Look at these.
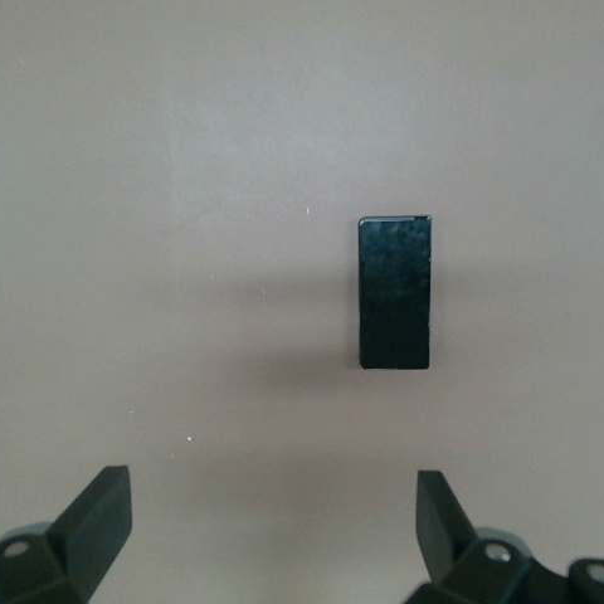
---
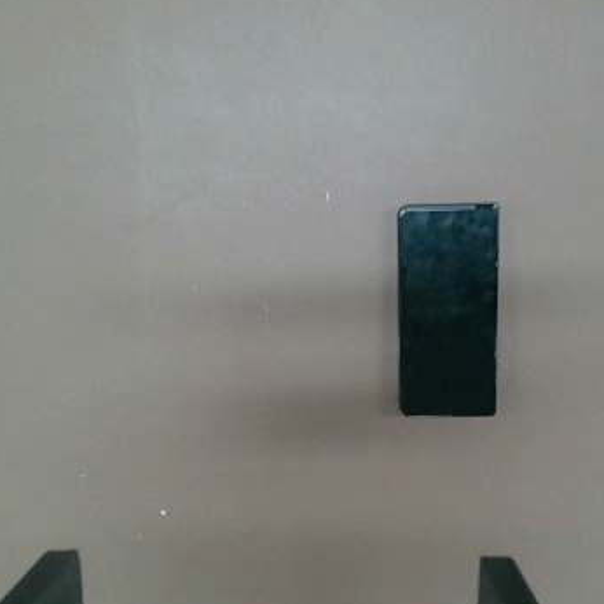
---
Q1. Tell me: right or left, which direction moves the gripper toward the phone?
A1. right

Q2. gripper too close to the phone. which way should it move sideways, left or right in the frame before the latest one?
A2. left

